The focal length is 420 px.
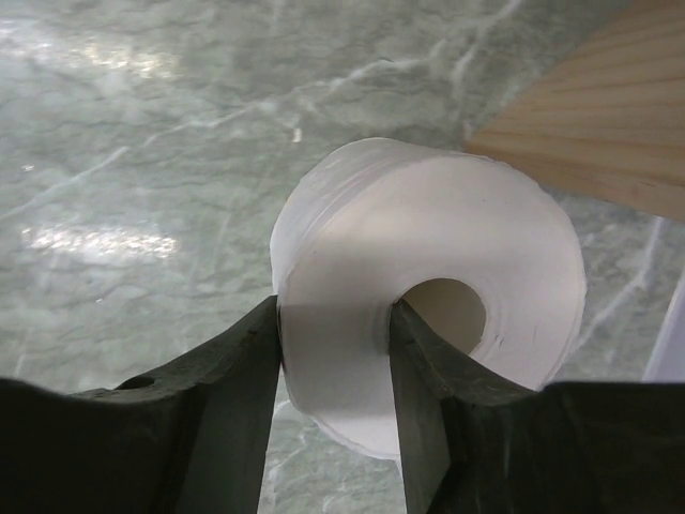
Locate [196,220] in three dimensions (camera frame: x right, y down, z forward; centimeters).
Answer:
(-8.0, -1.8, 21.9)

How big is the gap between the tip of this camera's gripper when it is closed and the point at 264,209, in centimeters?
9.3

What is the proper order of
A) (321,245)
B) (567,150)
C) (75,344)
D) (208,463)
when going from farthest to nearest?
(75,344), (567,150), (321,245), (208,463)

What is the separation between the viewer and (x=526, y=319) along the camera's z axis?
143 millimetres

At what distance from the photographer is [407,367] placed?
0.279 ft

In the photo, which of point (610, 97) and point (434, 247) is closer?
point (434, 247)

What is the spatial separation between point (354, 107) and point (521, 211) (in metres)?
0.114

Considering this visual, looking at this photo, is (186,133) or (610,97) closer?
(610,97)

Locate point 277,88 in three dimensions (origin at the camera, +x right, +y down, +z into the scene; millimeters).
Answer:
(-36, -81, 204)

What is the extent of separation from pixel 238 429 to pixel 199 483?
0.051 feet

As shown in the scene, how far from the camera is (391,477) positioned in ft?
0.968

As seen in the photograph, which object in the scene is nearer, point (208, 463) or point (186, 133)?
point (208, 463)

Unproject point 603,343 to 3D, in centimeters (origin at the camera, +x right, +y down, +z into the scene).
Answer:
(17.2, 6.0, 28.5)

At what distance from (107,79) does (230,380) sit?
0.179 metres

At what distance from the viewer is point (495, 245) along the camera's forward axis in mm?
133

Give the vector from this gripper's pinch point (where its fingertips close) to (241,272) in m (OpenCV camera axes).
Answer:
(-0.055, -0.009, 0.082)

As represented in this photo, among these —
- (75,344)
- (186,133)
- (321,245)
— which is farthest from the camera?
(75,344)

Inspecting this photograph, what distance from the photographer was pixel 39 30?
0.183m

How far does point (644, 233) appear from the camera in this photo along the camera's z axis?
0.860ft

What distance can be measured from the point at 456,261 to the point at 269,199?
0.120 m

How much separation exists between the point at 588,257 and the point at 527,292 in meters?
0.152

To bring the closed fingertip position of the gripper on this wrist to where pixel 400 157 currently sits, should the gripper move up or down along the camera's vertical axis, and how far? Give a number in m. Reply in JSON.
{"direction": "up", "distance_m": 0.050}

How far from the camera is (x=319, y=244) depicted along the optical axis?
0.126 meters

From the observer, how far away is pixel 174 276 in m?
0.226

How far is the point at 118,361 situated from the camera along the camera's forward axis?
0.237 m

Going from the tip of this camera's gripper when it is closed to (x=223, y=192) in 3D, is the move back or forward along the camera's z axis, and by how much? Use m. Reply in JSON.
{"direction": "forward", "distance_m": 0.067}
